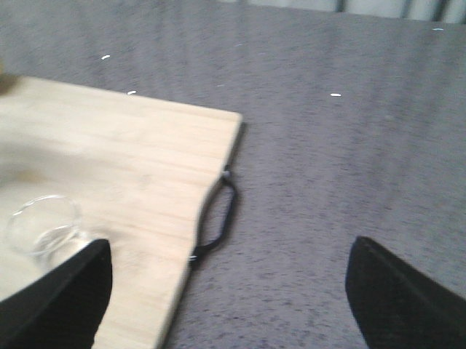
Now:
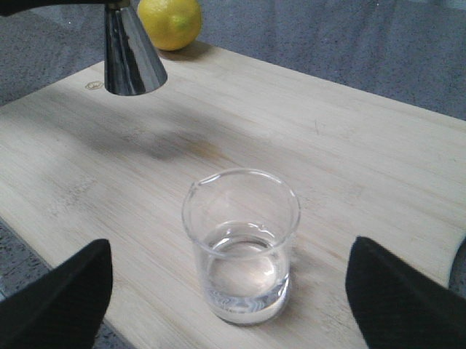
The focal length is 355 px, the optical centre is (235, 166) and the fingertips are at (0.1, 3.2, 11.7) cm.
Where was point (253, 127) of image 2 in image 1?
[66, 147]
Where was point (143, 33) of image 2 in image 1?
out of view
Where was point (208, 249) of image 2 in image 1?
[41, 251]
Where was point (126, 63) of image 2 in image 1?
out of view
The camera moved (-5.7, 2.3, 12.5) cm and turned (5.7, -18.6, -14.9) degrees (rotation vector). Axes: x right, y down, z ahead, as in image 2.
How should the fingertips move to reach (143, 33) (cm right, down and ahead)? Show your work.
In image 1: out of view, so can't triangulate
Depth ≈ 21.5 cm
Right of the camera = (x − centre x) × depth ÷ focal length = (143 − 235) × 21.5 ÷ 355 = -5.6 cm
Down from the camera = (y − centre y) × depth ÷ focal length = (33 − 166) × 21.5 ÷ 355 = -8.1 cm
From the fingertips = (right, down, depth) − fingertips = (-5.6, -8.1, 21.5) − (0.1, 3.2, 11.7) = (-5.7, -11.3, 9.8) cm
Would closing now pinch that exact spot? no
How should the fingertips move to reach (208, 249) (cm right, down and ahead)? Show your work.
In image 1: (41, 251)
Lens distortion: too large to triangulate
Depth ≈ 16.5 cm
Right of the camera = (x − centre x) × depth ÷ focal length = (208 − 235) × 16.5 ÷ 355 = -1.3 cm
Down from the camera = (y − centre y) × depth ÷ focal length = (249 − 166) × 16.5 ÷ 355 = 3.9 cm
From the fingertips = (right, down, depth) − fingertips = (-1.3, 3.9, 16.5) − (0.1, 3.2, 11.7) = (-1.4, 0.7, 4.8) cm
Would closing now pinch that exact spot? no
